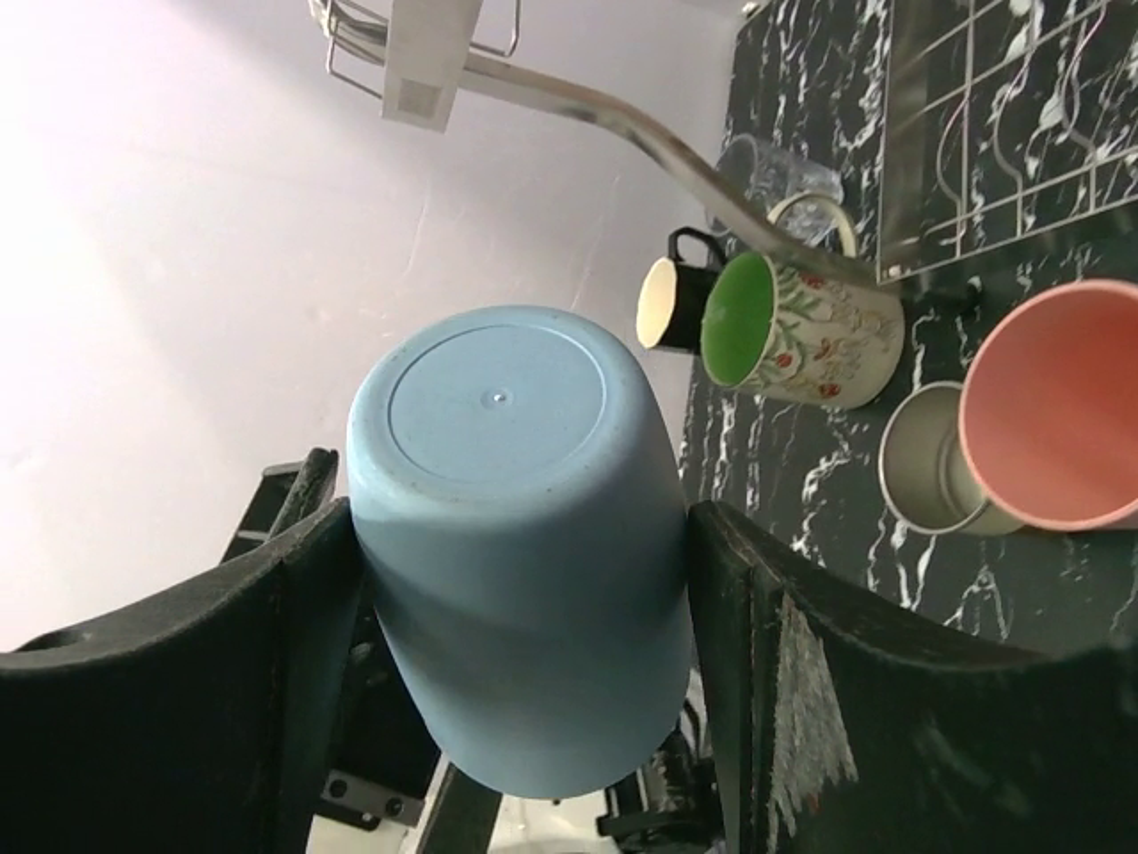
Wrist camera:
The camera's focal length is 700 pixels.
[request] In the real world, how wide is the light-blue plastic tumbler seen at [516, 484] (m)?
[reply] Probably around 0.057 m.
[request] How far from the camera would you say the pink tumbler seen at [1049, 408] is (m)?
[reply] 0.283 m.
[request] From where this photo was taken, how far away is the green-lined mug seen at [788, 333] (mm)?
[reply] Somewhere near 466 mm.
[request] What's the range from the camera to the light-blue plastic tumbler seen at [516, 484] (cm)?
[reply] Its depth is about 10.7 cm.
